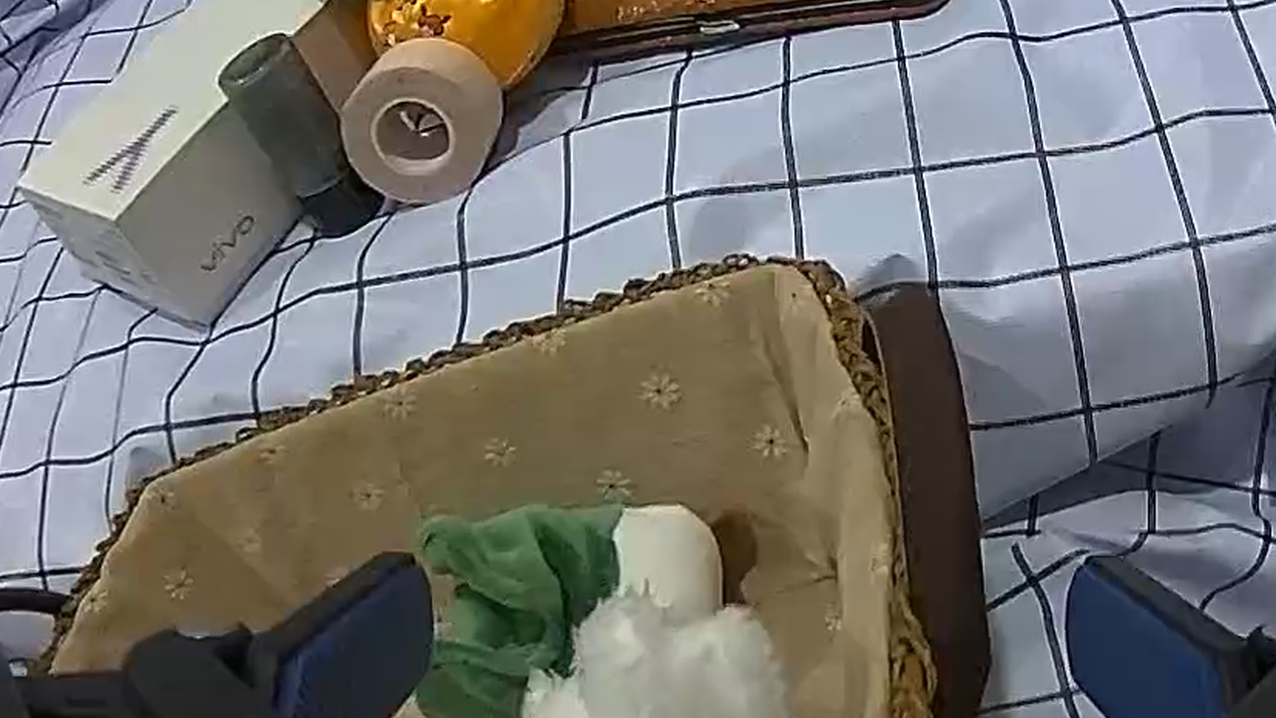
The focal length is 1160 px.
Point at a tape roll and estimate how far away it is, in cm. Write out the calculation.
Location: (423, 118)
Edge pixels: (364, 76), (483, 165)
Span in the image = √((483 - 364)² + (165 - 76)²) = 149 px
Actual span ≈ 4.8 cm
Depth = focal length · actual span / span in the image = 1160 · 4.8 / 149 = 37.4 cm
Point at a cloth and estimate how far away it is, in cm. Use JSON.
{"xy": [536, 570], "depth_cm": 26.2}
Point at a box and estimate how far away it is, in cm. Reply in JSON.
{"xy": [158, 195], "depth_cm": 34.4}
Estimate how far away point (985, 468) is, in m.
0.305
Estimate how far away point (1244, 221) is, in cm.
28.5
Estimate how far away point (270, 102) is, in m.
0.347
